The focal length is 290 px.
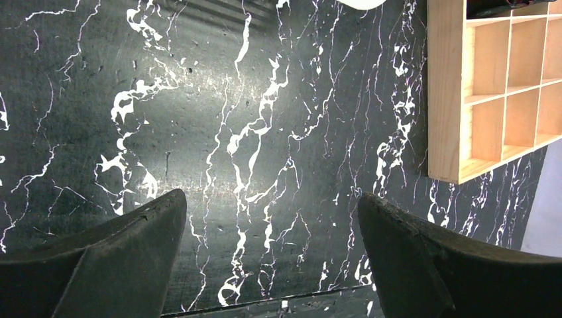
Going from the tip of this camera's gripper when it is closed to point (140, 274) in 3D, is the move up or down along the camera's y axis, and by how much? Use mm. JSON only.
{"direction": "down", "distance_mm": 21}

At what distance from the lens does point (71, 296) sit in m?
0.065

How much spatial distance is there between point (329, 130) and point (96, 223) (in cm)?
26.3

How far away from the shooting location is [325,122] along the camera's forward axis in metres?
0.346

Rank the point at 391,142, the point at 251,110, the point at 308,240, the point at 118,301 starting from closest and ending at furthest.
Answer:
the point at 118,301
the point at 251,110
the point at 308,240
the point at 391,142

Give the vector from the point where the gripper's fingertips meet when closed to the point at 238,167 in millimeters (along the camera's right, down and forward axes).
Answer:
(-37, -12, 154)

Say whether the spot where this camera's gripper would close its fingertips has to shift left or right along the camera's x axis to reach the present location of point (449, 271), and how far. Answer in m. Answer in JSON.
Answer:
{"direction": "right", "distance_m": 0.046}

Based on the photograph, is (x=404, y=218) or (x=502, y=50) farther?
(x=502, y=50)

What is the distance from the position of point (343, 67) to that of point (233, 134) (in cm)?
15.9

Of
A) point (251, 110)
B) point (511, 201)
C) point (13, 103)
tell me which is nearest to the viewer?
point (13, 103)

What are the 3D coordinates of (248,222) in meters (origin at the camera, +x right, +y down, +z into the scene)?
(-0.030, 0.068, 0.320)

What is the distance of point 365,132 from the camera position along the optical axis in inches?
14.92

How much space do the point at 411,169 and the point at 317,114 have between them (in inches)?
7.80

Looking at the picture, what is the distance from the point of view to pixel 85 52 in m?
0.225

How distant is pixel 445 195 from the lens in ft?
1.611

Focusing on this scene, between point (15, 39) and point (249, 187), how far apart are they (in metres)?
0.225

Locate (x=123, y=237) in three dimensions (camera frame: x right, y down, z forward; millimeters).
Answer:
(-46, 23, 87)

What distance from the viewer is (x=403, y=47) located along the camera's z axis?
38.5 cm

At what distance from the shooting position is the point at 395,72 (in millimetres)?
386

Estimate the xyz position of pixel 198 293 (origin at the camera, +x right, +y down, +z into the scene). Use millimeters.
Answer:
(-83, 142, 307)

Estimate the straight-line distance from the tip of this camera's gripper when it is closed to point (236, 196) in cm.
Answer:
16.5

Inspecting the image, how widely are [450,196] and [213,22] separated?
47.4 centimetres

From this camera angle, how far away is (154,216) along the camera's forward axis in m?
0.108

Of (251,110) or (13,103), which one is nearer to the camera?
(13,103)

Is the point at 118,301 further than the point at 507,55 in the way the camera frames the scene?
No

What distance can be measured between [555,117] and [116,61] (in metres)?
0.736

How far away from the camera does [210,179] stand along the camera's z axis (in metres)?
0.291
